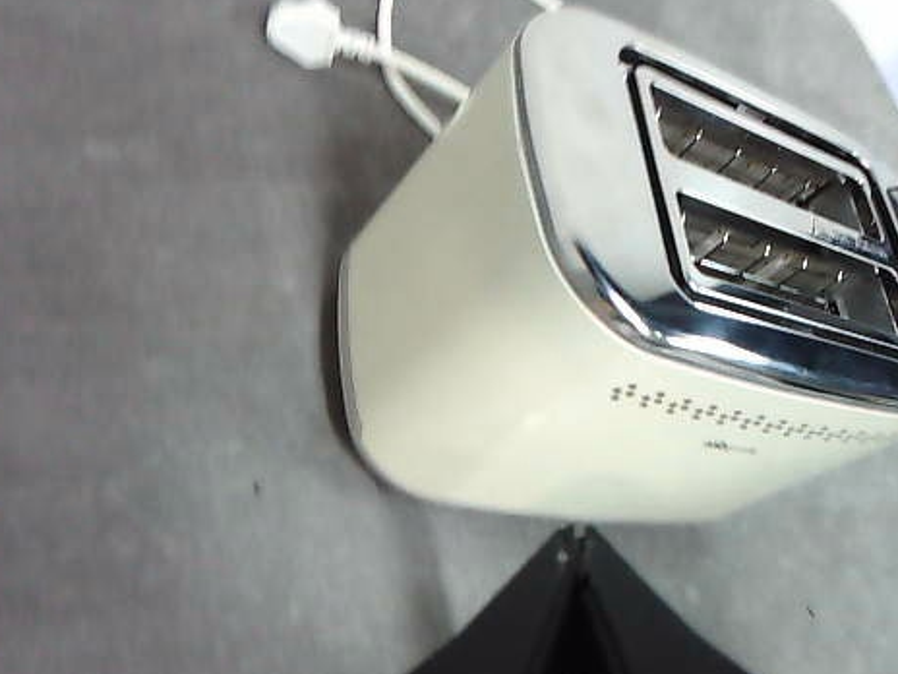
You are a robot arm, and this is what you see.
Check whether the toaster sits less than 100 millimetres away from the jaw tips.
no
